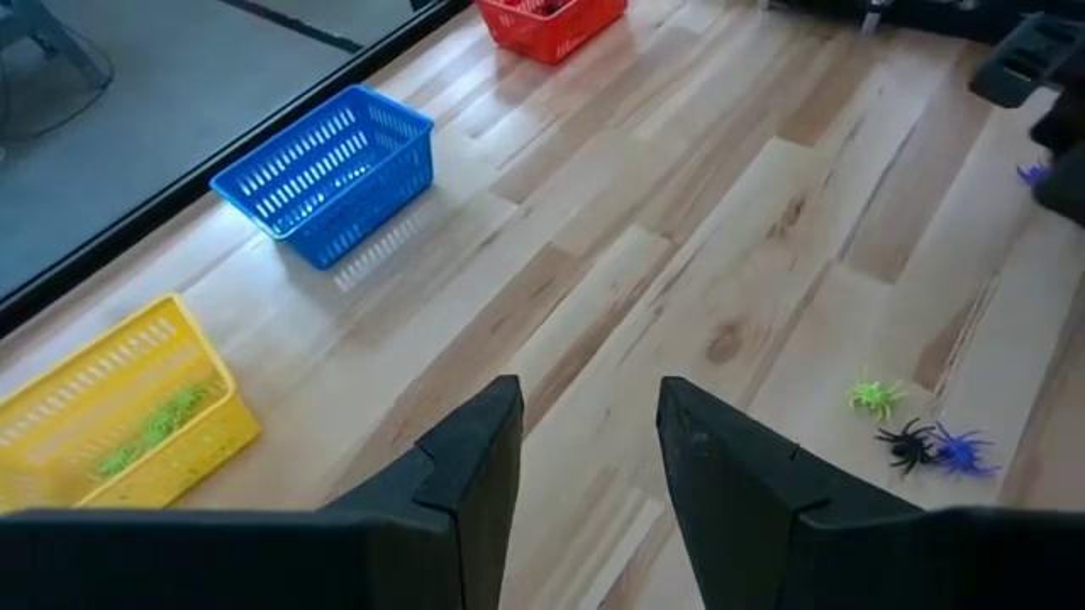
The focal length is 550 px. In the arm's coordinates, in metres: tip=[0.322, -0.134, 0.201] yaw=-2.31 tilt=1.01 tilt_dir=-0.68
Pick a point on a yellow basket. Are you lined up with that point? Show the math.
Yellow basket: pixel (80, 412)
Where the gripper would land, going straight down: (613, 600)
Error right in the picture: about -0.342 m
Error up in the picture: about 0.115 m
Picture right, in the arm's axes = (cos(yaw), sin(yaw)) = (cos(-2.31), sin(-2.31)) = (-0.674, -0.739)
Picture up, in the arm's axes = (-sin(yaw), cos(yaw)) = (0.739, -0.674)
Move = error right * picture right + error up * picture up = -0.342 * (-0.674, -0.739) + 0.115 * (0.739, -0.674) = (0.315, 0.175) m
Target = tip + move = (0.322, -0.134) + (0.315, 0.175) = (0.637, 0.041) m
Distance to move = sqrt(0.315^2 + 0.175^2) = 0.360 m
Lined up (within 0.02 m)? 0.360 >= 0.02, so no
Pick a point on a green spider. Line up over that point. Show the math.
Green spider: pixel (872, 397)
Where the gripper would land, going straight down: (613, 600)
Error right in the picture: about 0.158 m
Error up in the picture: about 0.100 m
Picture right, in the arm's axes = (cos(yaw), sin(yaw)) = (cos(-2.31), sin(-2.31)) = (-0.674, -0.739)
Picture up, in the arm's axes = (-sin(yaw), cos(yaw)) = (0.739, -0.674)
Move = error right * picture right + error up * picture up = 0.158 * (-0.674, -0.739) + 0.100 * (0.739, -0.674) = (-0.033, -0.184) m
Target = tip + move = (0.322, -0.134) + (-0.033, -0.184) = (0.289, -0.318) m
Distance to move = sqrt((-0.033)^2 + (-0.184)^2) = 0.187 m
Already lined up (within 0.02 m)? 0.187 >= 0.02, so no
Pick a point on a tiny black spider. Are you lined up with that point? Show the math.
Tiny black spider: pixel (909, 443)
Where the gripper would land, going straight down: (613, 600)
Error right in the picture: about 0.168 m
Error up in the picture: about 0.072 m
Picture right, in the arm's axes = (cos(yaw), sin(yaw)) = (cos(-2.31), sin(-2.31)) = (-0.674, -0.739)
Picture up, in the arm's axes = (-sin(yaw), cos(yaw)) = (0.739, -0.674)
Move = error right * picture right + error up * picture up = 0.168 * (-0.674, -0.739) + 0.072 * (0.739, -0.674) = (-0.060, -0.173) m
Target = tip + move = (0.322, -0.134) + (-0.060, -0.173) = (0.262, -0.307) m
Distance to move = sqrt((-0.060)^2 + (-0.173)^2) = 0.183 m
Lined up (within 0.02 m)? 0.183 >= 0.02, so no
